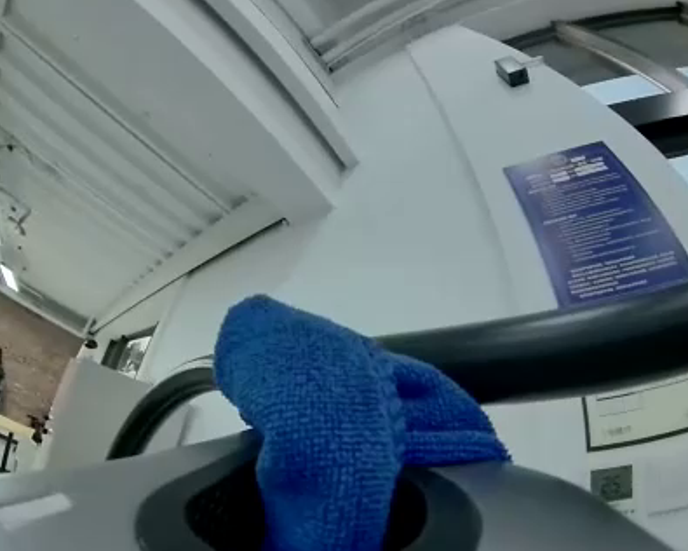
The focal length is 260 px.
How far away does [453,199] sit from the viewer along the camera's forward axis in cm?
71.7

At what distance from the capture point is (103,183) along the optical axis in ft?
4.28

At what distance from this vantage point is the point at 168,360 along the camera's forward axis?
4.016 ft

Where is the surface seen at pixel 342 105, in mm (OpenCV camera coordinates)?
(5, -1285, 1828)

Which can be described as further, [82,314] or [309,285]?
[82,314]

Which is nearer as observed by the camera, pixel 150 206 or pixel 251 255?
pixel 251 255

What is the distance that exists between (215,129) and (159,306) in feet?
6.67

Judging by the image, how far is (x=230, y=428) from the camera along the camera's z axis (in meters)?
0.68

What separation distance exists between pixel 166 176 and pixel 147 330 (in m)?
2.39

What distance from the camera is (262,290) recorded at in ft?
3.38

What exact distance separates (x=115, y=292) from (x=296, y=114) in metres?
3.27

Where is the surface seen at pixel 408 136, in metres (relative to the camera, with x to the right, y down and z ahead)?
(0.280, -0.592, 1.062)

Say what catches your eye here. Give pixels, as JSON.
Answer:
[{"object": "blue cloth", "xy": [321, 447]}]

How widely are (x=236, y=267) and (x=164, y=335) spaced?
72.0 centimetres

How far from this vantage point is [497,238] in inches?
22.40

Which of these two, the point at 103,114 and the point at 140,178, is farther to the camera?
the point at 140,178

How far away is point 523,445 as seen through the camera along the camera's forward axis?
1.118 ft

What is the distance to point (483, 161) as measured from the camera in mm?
719
